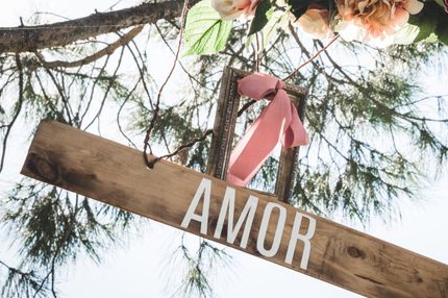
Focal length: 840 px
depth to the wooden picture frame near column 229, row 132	123cm
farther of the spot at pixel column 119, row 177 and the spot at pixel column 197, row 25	The spot at pixel column 197, row 25
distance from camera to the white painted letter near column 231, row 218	117cm
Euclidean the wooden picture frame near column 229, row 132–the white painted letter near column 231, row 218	13cm
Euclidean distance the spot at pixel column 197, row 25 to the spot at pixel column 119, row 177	31cm
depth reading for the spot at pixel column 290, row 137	127cm
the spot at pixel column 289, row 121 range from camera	126cm
